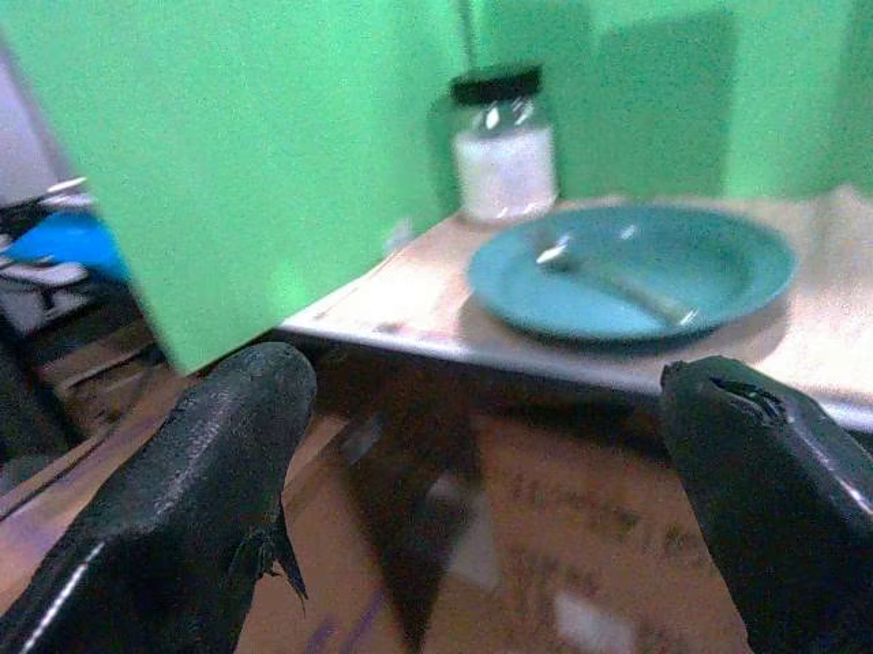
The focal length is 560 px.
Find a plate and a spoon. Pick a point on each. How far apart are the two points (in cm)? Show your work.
Plate: at (723, 265), depth ≈ 38.8 cm
Spoon: at (555, 258), depth ≈ 45.1 cm
Gap across the image ≈ 10.6 cm
Depth gap = 45.1 - 38.8 = 6.3 cm
Total distance = sqrt(gap across the image^2 + depth gap^2) = sqrt(10.6^2 + 6.3^2) = 12.3 cm
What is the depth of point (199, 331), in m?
0.411
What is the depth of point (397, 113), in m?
0.523
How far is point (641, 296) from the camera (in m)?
0.384
